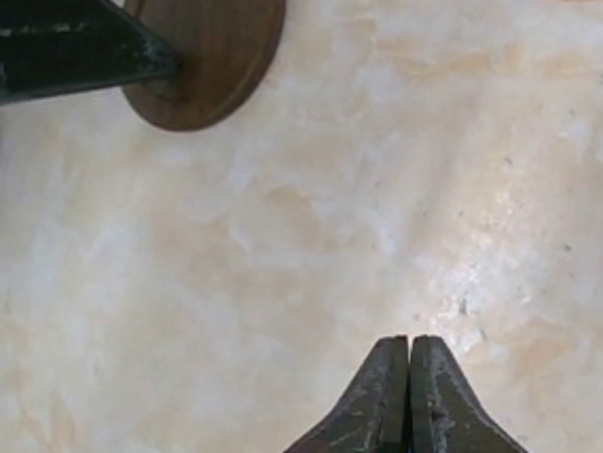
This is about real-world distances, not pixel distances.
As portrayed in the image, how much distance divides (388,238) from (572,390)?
3.35 inches

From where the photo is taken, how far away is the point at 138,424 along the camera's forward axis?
0.38 meters

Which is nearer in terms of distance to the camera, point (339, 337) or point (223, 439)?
point (339, 337)

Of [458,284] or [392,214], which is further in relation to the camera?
[392,214]

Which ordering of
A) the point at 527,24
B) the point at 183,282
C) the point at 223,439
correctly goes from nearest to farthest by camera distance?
1. the point at 527,24
2. the point at 223,439
3. the point at 183,282

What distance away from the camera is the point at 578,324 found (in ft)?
0.90

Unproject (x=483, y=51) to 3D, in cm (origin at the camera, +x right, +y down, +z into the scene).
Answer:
(6.3, -6.0, 30.8)

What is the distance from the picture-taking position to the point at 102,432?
1.292 feet

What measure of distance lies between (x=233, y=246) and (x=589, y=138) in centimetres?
14.8

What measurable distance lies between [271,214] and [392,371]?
232 mm

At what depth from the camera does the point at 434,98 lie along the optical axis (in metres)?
0.32

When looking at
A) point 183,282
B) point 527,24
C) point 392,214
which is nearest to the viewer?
point 527,24

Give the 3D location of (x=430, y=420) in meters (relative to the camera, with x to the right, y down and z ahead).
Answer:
(0.015, 0.022, 0.104)

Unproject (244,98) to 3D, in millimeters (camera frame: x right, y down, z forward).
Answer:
(-21, -51, 371)

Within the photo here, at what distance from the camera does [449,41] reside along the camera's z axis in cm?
31.8

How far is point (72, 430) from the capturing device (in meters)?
0.41

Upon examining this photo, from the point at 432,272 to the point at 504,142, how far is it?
0.163 ft

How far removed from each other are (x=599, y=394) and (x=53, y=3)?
23.6 cm

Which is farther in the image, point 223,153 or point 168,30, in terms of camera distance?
point 168,30

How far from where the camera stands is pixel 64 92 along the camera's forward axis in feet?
1.16

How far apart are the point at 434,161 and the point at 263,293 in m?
0.09

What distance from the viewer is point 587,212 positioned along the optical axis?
10.89 inches

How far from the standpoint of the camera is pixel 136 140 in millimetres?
408
